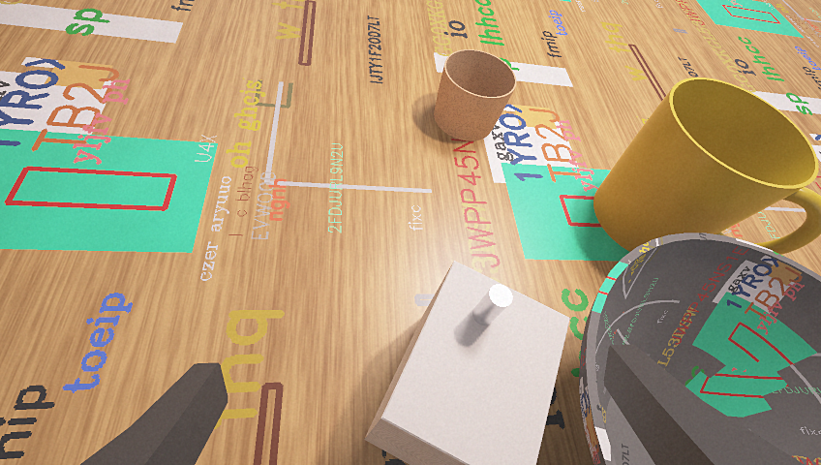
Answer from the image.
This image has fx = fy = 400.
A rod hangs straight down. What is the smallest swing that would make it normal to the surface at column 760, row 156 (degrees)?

86 degrees

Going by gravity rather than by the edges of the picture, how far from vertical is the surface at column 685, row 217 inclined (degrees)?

5 degrees

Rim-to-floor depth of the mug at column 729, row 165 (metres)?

0.088 m

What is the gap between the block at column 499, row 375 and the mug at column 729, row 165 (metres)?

0.122 m

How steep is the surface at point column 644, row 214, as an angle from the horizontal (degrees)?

85 degrees

